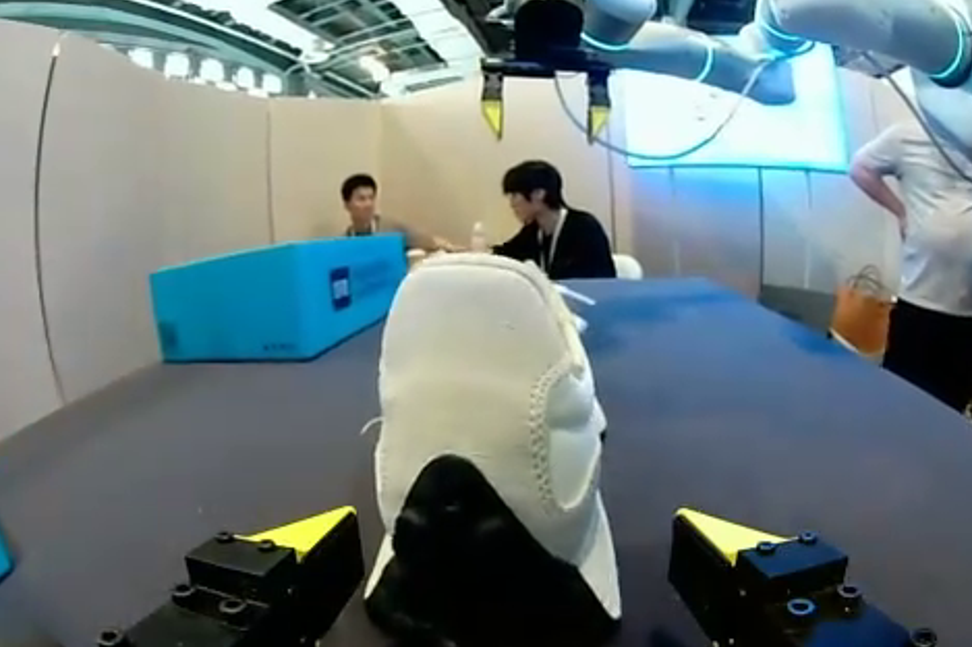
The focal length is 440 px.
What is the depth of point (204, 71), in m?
3.088
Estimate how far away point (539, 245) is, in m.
1.687
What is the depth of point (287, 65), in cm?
391.1
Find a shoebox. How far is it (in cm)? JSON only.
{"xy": [284, 299], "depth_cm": 46.2}
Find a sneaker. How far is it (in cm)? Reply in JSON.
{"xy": [496, 573], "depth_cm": 10.3}
